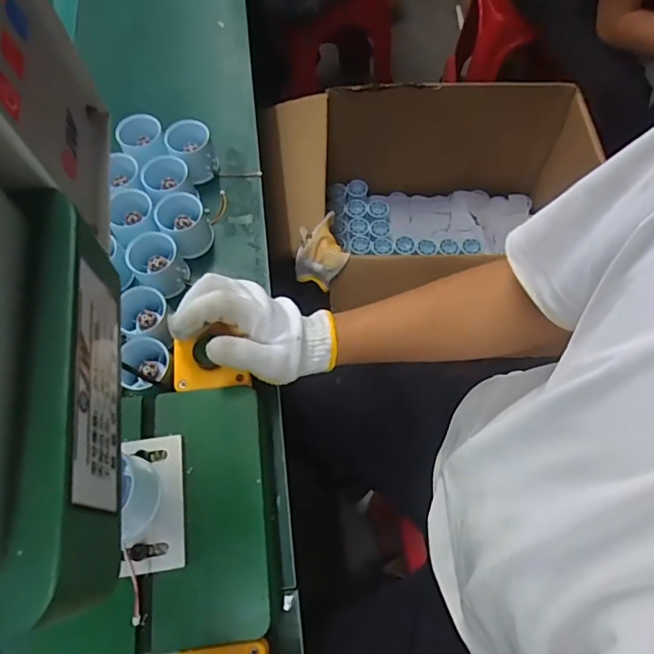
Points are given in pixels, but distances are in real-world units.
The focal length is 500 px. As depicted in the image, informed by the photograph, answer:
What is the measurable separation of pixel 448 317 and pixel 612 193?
0.19 meters

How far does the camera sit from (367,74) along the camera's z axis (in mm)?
1795

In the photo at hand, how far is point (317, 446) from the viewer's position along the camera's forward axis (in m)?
0.66

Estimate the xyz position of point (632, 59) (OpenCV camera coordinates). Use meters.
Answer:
(0.610, -0.535, 0.998)

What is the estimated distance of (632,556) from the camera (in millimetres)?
258

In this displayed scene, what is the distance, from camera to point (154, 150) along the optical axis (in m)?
0.59

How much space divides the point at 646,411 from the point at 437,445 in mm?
394

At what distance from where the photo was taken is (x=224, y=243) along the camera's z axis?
57.8 cm

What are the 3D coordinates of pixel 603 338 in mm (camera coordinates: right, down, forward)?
(159, 6, 288)

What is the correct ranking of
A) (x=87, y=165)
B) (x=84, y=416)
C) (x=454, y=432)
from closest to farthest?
(x=84, y=416), (x=87, y=165), (x=454, y=432)

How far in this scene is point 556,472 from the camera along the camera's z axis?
1.051 feet

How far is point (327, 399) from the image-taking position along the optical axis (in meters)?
0.64

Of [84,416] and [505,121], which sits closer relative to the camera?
[84,416]

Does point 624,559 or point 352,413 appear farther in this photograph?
point 352,413

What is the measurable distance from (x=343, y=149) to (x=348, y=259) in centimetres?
50.1

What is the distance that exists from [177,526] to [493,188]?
4.252 feet

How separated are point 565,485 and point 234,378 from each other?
272 mm

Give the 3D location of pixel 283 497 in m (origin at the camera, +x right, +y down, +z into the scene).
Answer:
(-0.040, 0.159, 0.466)

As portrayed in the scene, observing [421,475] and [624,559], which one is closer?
[624,559]

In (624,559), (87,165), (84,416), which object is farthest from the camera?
(624,559)

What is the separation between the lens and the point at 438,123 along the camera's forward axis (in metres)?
1.20

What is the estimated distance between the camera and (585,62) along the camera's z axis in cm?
100.8

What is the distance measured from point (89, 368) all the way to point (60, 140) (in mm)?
102
